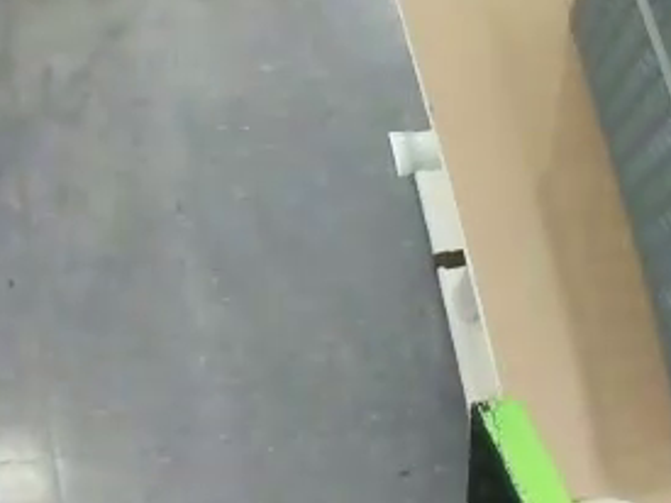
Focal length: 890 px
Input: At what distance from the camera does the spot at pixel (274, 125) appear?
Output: 1.40m.
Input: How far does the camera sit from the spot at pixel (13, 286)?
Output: 1.39m.
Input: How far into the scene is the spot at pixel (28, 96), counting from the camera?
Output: 1.44m.
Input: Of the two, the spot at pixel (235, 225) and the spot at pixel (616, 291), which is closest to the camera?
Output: The spot at pixel (616, 291).
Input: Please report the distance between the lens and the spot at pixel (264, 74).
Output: 1.41m.
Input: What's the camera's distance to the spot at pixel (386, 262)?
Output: 1.36m.
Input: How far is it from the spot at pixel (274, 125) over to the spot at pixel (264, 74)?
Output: 0.09m.
